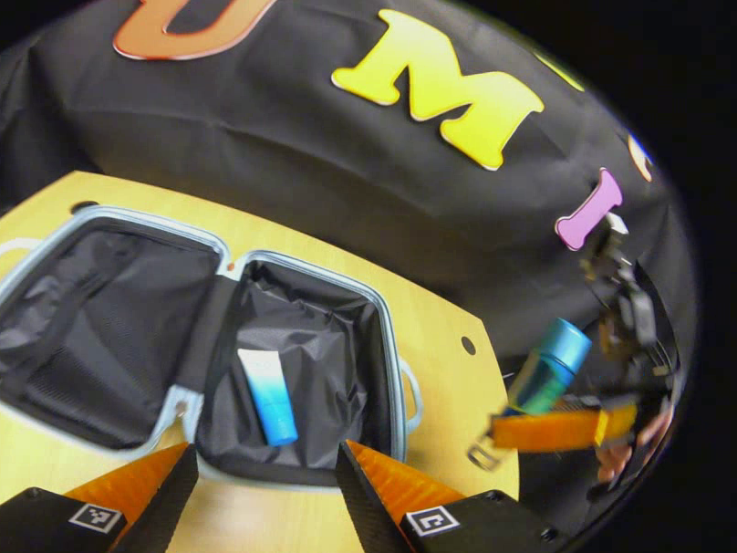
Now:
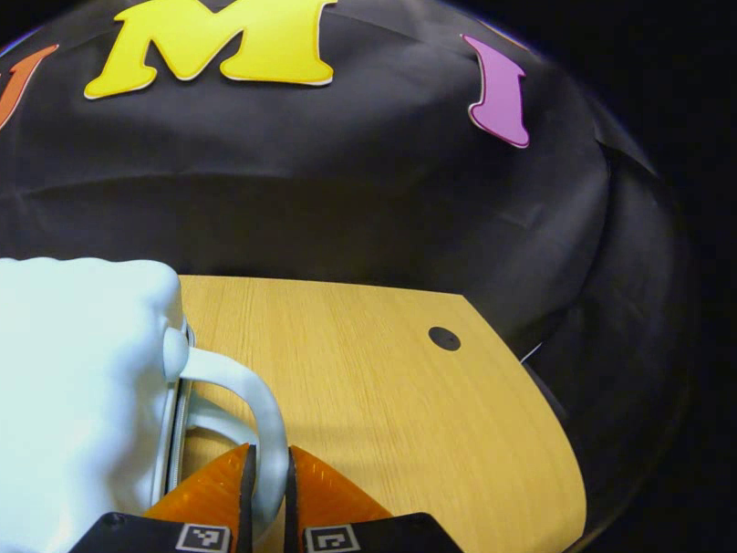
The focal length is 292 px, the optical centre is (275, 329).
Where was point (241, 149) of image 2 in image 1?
[418, 188]
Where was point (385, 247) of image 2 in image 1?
[456, 276]
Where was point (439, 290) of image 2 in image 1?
[470, 312]
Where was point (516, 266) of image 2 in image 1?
[524, 316]
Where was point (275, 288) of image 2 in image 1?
[383, 275]
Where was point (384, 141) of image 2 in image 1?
[494, 219]
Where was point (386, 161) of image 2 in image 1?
[487, 230]
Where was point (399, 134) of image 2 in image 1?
[504, 218]
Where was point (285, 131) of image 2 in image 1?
[448, 190]
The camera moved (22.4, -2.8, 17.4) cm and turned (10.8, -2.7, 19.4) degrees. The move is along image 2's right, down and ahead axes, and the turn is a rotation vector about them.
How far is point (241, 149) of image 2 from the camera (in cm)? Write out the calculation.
Match in image 1: (418, 188)
Lens distortion: too large to triangulate
Depth ≈ 29.4 cm
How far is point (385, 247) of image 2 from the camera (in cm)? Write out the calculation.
Match in image 1: (456, 276)
Lens distortion: too large to triangulate
Depth ≈ 40.5 cm
